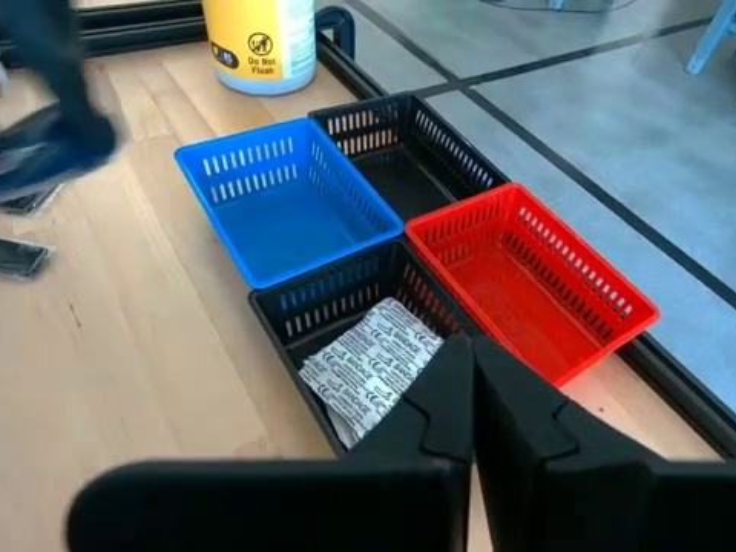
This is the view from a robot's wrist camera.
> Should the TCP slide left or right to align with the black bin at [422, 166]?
Left.
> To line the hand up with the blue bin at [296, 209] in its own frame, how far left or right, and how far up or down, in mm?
120mm left, then 42mm down.
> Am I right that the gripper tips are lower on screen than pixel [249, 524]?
No.
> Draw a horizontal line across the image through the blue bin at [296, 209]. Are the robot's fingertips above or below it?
Below.
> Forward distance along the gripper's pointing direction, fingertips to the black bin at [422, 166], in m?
Approximately 0.398m.
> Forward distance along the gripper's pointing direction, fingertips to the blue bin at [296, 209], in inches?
Approximately 12.6in.
